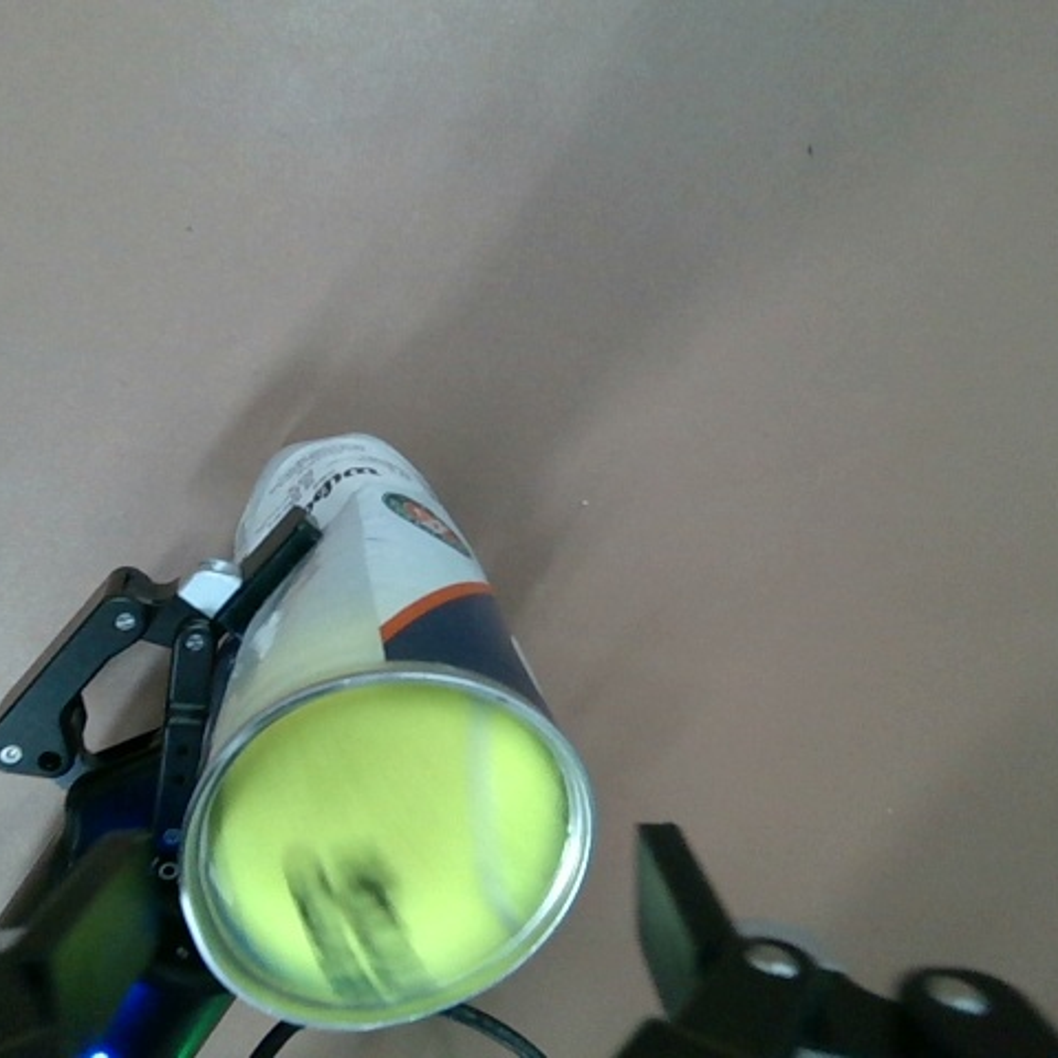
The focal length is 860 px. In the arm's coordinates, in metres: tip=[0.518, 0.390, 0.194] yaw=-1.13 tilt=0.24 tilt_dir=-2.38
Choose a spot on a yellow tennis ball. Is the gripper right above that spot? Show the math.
Yellow tennis ball: pixel (393, 851)
Going straight down, the gripper lands at: (396, 842)
Gap right in the image ~ -0.001 m
Gap up in the image ~ 0.010 m
Image right, in the arm's axes = (cos(yaw), sin(yaw)) = (cos(-1.13), sin(-1.13)) = (0.427, -0.904)
Image up, in the arm's axes = (-sin(yaw), cos(yaw)) = (0.904, 0.427)
Move = gap right * image right + gap up * image up = -0.001 * (0.427, -0.904) + 0.010 * (0.904, 0.427) = (0.009, 0.005) m
Target = tip + move = (0.518, 0.390) + (0.009, 0.005) = (0.527, 0.395) m
Distance to move = sqrt(0.009**2 + 0.005**2) = 0.010 m
Lined up (within 0.02 m)? 0.010 < 0.02, so yes
